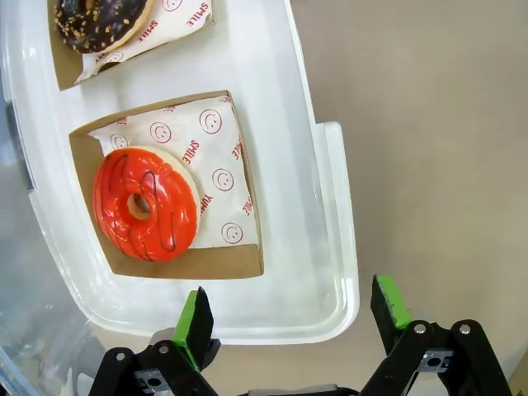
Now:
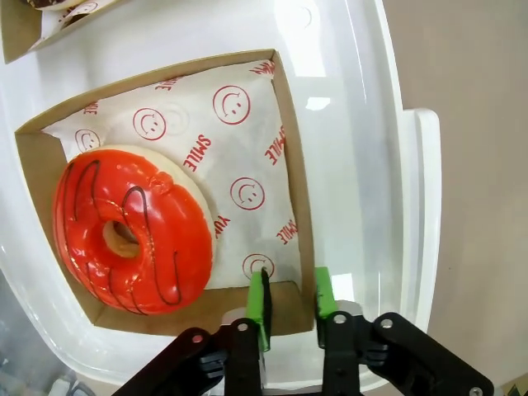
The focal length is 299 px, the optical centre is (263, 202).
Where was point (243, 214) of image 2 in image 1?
[221, 194]
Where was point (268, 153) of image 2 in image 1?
[233, 152]
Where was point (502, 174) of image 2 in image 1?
[422, 166]
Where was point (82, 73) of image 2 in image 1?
[114, 98]
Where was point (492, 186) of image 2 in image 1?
[413, 176]
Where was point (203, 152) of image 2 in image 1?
[194, 151]
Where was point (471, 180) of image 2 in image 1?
[392, 171]
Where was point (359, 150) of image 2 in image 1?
[294, 149]
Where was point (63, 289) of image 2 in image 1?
[93, 254]
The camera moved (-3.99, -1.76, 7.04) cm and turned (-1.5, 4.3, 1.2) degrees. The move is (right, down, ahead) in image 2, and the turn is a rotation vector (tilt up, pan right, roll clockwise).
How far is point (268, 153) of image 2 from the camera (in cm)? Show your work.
Same point in image 1: (233, 152)
Lens distortion: small
Without the rotation = (233, 152) rotated by (1.5, -4.3, -1.2) degrees = (209, 144)
Shift in x = 209 - 268 = -59 px
Pixels from centre = 209 - 263 = -54 px
Depth = (focal length · move right - pixels from centre · move ahead) / shift = (299 · (-3.99) - (-54) · 7.04) / (-59) = (-1193.01 - (-380.16)) / (-59) = -812.85 / (-59) = 13.8 cm
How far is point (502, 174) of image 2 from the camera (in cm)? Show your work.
Same point in image 1: (422, 166)
Lens distortion: too large to triangulate
Depth by eye ≈ 13.8 cm
